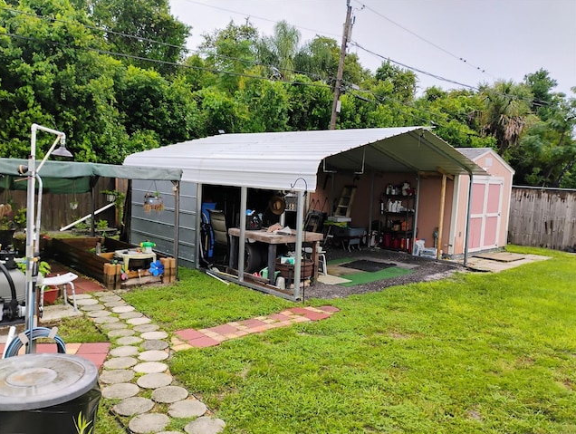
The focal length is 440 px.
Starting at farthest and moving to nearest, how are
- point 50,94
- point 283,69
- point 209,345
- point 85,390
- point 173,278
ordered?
point 283,69 > point 50,94 > point 173,278 > point 209,345 > point 85,390

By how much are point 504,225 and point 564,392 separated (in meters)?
9.40

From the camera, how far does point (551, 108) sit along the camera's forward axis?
59.0 ft

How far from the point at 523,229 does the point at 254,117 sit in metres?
9.26

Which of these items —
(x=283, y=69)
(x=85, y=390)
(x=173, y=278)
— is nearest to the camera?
(x=85, y=390)

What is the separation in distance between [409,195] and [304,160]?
212 inches

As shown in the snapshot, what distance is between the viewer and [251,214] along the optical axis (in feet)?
24.3

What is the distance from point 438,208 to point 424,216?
0.40 m

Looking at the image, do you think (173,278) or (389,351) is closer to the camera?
(389,351)

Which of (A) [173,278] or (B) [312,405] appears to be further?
(A) [173,278]

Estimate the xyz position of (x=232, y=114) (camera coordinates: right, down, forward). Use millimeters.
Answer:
(-1928, -3541, 15359)

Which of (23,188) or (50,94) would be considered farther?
(50,94)

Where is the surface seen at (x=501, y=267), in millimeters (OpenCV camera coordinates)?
(4564, 1086, 9508)

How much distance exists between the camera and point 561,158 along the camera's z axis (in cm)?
1691

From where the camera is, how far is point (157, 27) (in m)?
19.5

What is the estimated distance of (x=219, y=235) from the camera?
7.95 m

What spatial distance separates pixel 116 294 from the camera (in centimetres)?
604

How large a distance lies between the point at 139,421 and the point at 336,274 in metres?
5.52

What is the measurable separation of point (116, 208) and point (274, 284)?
22.4ft

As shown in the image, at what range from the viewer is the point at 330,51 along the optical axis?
21278 millimetres

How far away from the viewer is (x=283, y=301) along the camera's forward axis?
19.8 feet

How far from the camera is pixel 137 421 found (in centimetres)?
290

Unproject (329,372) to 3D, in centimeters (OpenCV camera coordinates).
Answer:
(35, 132, 375)
